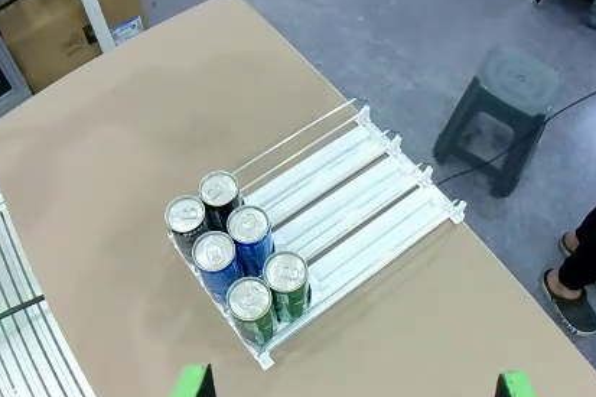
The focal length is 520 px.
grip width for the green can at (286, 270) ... 4.3 cm
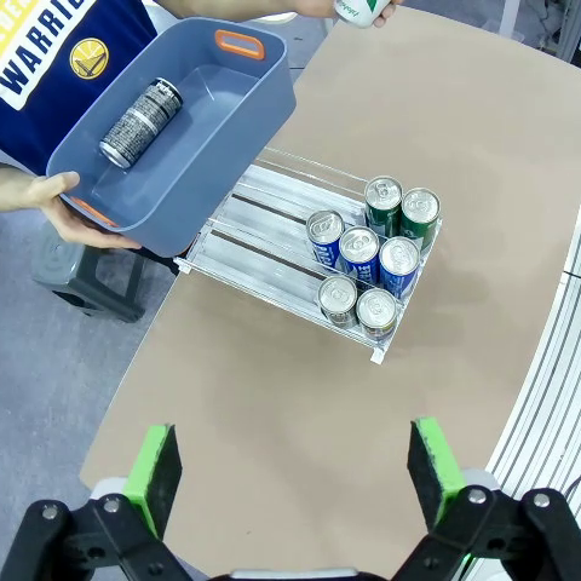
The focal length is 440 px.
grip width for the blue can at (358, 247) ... 4.6 cm
